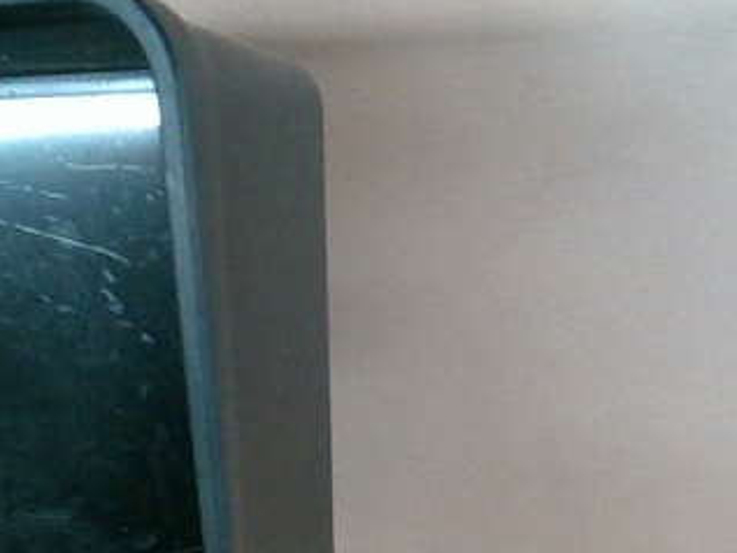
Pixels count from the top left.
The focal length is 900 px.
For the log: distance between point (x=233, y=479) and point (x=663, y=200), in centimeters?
26.0 centimeters.
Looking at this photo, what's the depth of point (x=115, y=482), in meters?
0.225 meters.
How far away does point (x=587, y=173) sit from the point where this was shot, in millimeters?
349 millimeters.
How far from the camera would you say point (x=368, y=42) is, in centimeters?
35.0 centimeters.
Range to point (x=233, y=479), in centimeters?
12.8 centimeters.
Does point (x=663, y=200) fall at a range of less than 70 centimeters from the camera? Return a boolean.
True
